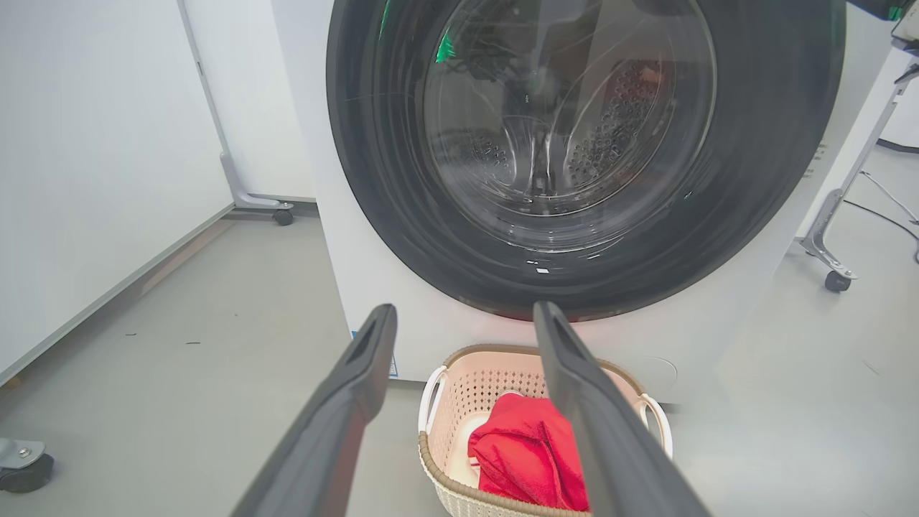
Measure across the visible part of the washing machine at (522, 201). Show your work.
Real size ≈ 52.7 cm
Edge pixels: (317, 201), (810, 201)
Size in pixels = 810 - 317 = 493 px
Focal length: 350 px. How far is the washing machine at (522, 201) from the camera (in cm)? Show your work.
Depth = focal length * real size / size in pixels = 350 * 52.7 / 493 = 37.4 cm
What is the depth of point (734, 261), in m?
0.385
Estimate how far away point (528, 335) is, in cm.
48.2
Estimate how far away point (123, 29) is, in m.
0.628
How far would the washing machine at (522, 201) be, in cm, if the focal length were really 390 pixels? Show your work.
Depth = focal length * real size / size in pixels = 390 * 52.7 / 493 = 41.7 cm
